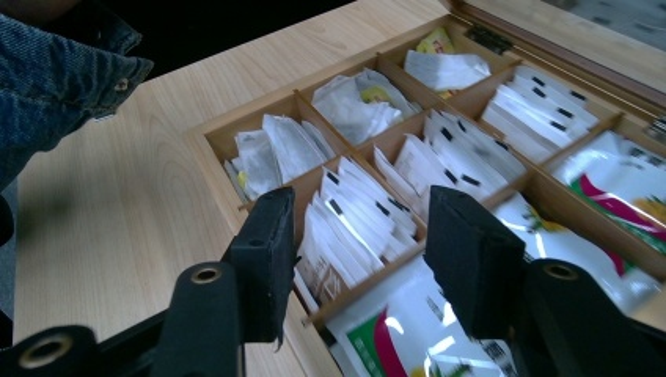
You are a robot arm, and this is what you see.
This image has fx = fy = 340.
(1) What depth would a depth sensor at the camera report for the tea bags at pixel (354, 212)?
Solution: 17.3 centimetres
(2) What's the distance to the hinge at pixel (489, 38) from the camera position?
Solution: 25.0 centimetres
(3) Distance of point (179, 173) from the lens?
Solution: 29.9 centimetres
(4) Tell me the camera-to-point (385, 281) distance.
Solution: 15.4 centimetres
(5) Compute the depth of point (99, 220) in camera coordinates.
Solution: 27.6 centimetres
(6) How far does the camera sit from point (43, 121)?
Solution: 19.5 centimetres
